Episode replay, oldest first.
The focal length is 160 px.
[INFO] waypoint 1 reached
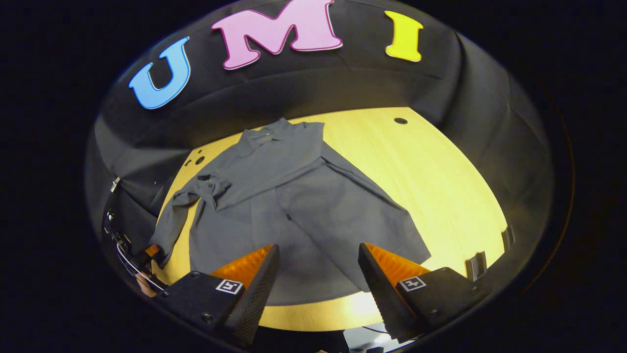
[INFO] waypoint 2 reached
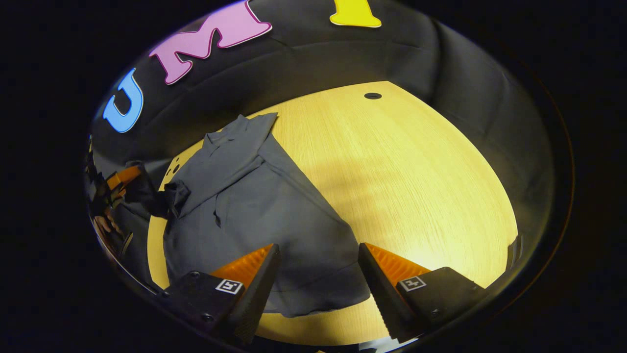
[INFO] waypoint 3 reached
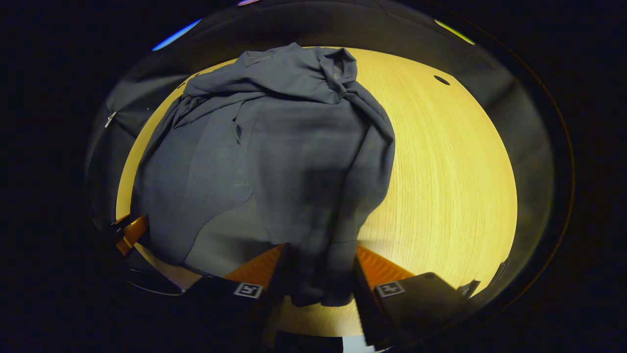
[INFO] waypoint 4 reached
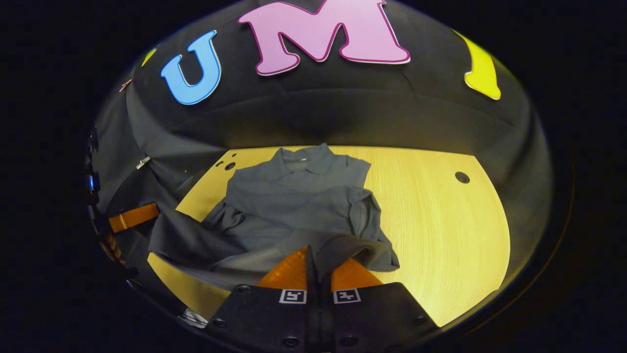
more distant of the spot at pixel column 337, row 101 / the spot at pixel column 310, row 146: The spot at pixel column 310, row 146
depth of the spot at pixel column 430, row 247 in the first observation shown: 21.7 cm
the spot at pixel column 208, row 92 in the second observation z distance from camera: 33.8 cm
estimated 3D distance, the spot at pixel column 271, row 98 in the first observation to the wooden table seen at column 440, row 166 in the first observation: 59.9 cm
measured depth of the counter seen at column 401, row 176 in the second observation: 23.5 cm
